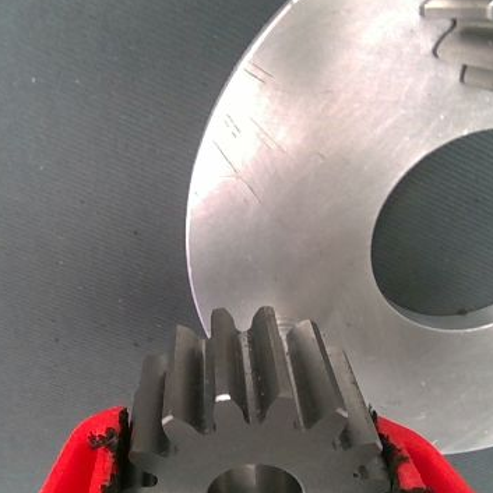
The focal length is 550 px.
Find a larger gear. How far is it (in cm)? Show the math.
Position in the image: (256, 449)
Opposite edges: (134, 466), (369, 414)
Apparent span = √((369 − 134)² + (466 − 414)²) = 241 px
Physical span ≈ 3.7 cm
Distance = focal length × physical span ÷ apparent span = 550 × 3.7 ÷ 241 = 8.4 cm
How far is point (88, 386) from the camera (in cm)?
15.6
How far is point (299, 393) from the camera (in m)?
0.08
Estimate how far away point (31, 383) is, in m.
0.16
